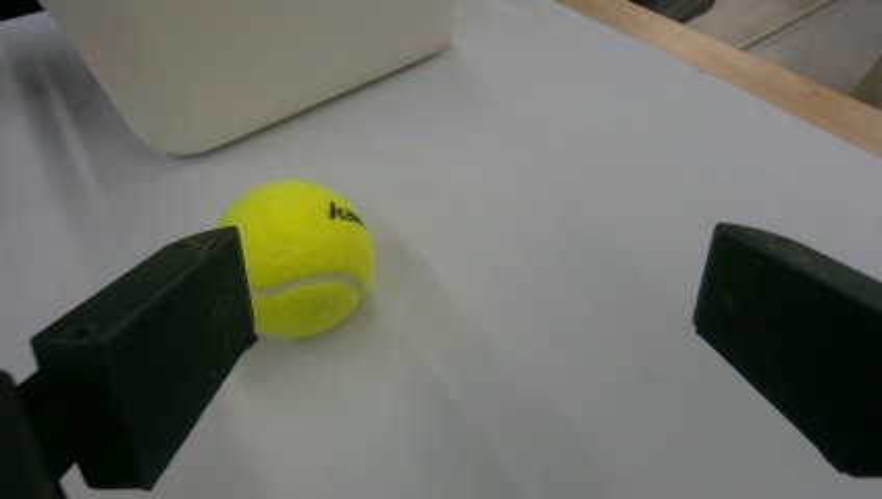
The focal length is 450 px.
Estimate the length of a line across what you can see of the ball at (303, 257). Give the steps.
True size: about 6.2 cm
Endpoints: (276, 182), (328, 326)
Apparent size = sqrt((328 - 276)^2 + (326 - 182)^2) = 153 px
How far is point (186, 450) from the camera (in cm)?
17.7
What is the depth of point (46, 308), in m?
0.22
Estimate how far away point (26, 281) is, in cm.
22.7
